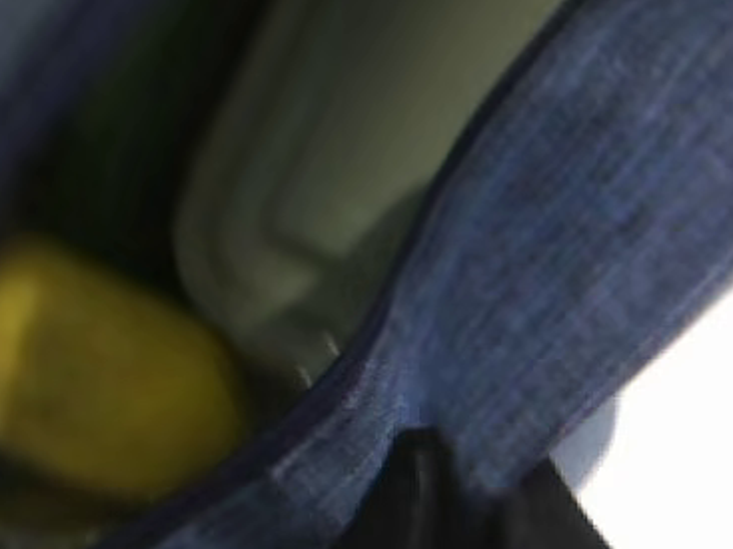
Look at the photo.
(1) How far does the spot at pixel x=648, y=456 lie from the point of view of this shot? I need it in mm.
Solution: Estimated at 250 millimeters.
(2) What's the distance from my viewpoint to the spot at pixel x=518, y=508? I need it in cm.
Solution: 9.5 centimeters from the camera.
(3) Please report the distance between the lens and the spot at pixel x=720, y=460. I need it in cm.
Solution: 24.4 centimeters, roughly.
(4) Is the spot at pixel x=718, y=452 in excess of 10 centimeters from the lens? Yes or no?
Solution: Yes
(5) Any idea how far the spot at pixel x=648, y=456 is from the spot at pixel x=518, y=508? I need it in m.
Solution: The distance is about 0.168 meters.
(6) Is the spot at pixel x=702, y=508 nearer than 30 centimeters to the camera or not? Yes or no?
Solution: Yes
